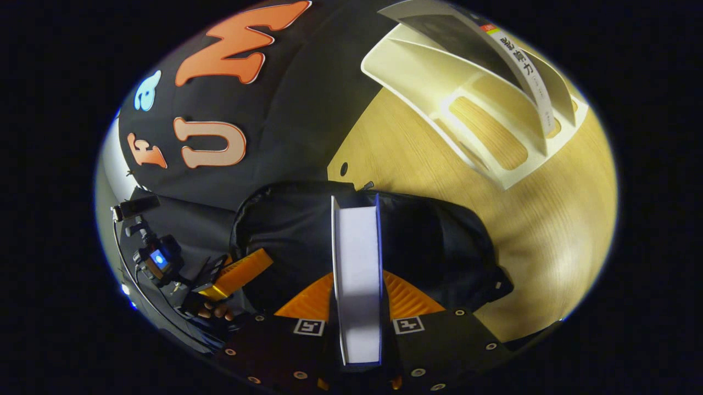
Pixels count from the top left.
Report the depth value at the book at 357,258.
Answer: ~119mm
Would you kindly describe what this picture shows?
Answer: A fisheye view from a gripper holding a thick book upright, with large colourful letters on a dark surface to the left and a pale slotted holder with a thin book or booklet in it to the upper right.
Which one is less deep in the scene, the spot at 256,134 or the spot at 481,199?
Answer: The spot at 481,199
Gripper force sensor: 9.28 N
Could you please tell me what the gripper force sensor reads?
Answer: It reads 9.28 N.
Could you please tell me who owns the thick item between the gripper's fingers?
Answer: I'm afraid the photo can't tell me who owns it.
Give an estimate of the distance between the spot at 425,297 and the book at 357,258.
Answer: ~57mm
So how far is the spot at 481,199 from the spot at 256,134?
Answer: ~658mm
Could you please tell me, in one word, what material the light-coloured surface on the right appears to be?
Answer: Wood
